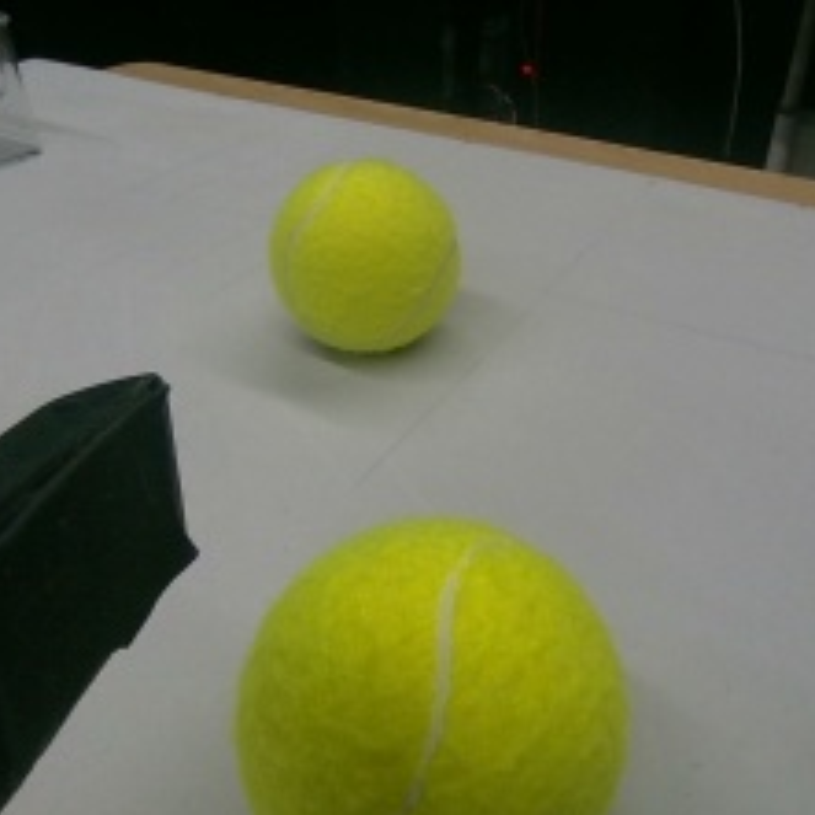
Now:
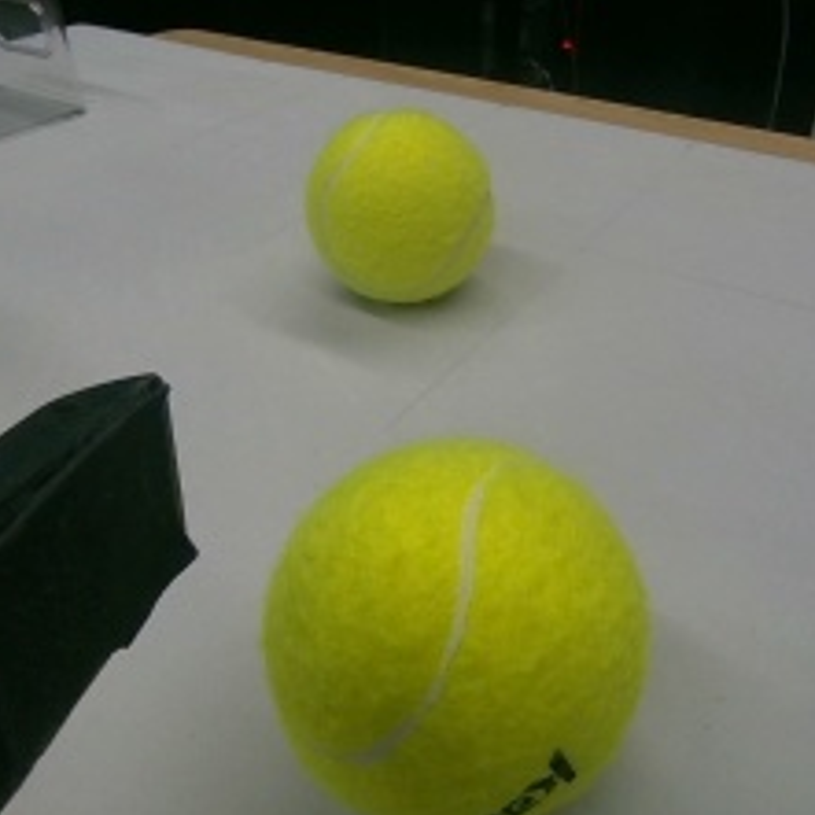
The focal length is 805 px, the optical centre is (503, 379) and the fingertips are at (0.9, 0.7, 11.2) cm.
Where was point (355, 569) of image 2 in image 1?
[330, 667]
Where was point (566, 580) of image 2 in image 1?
[543, 670]
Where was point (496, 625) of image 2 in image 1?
[474, 722]
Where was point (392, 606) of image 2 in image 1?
[369, 706]
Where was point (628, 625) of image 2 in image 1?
[607, 709]
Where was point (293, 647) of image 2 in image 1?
[266, 748]
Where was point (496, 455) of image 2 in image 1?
[469, 538]
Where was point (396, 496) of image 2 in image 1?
[370, 587]
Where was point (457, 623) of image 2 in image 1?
[436, 722]
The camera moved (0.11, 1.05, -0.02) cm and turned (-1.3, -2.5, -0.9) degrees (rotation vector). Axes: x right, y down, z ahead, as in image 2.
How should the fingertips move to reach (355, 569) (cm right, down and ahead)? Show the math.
Same point in image 1: (330, 667)
Lens distortion: small
Corrected for the turn = (330, 667) rotated by (1.3, 2.5, 0.9) degrees = (363, 642)
Parallax in y = 642 - 569 = 73 px
Pixels from centre = 642 - 379 = 263 px
Depth = (focal length * move down - pixels from centre * move ahead) / parallax = (805 * 1.05 - 263 * (-0.02)) / 73 = (845.25 - (-5.26)) / 73 = 850.51 / 73 = 11.7 cm
Right of the camera = (x - centre x) * depth / focal length = (355 - 503) * 11.7 / 805 = -2.2 cm
Down from the camera = (y - centre y) * depth / focal length = (569 - 379) * 11.7 / 805 = 2.8 cm
From the fingertips = (right, down, depth) - fingertips = (-2.2, 2.8, 11.7) - (0.9, 0.7, 11.2) = (-3.1, 2.1, 0.5) cm
Between the fingers? no
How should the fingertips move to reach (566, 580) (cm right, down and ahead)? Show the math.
Same point in image 1: (543, 670)
Lens distortion: small
Corrected for the turn = (543, 670) rotated by (1.3, 2.5, 0.9) degrees = (573, 651)
Parallax in y = 651 - 580 = 71 px
Pixels from centre = 651 - 379 = 272 px
Depth = (focal length * move down - pixels from centre * move ahead) / parallax = (805 * 1.05 - 272 * (-0.02)) / 71 = (845.25 - (-5.44)) / 71 = 850.69 / 71 = 12.0 cm
Right of the camera = (x - centre x) * depth / focal length = (566 - 503) * 12.0 / 805 = 0.9 cm
Down from the camera = (y - centre y) * depth / focal length = (580 - 379) * 12.0 / 805 = 3.0 cm
From the fingertips = (right, down, depth) - fingertips = (0.9, 3.0, 12.0) - (0.9, 0.7, 11.2) = (0.0, 2.3, 0.8) cm
Between the fingers? no
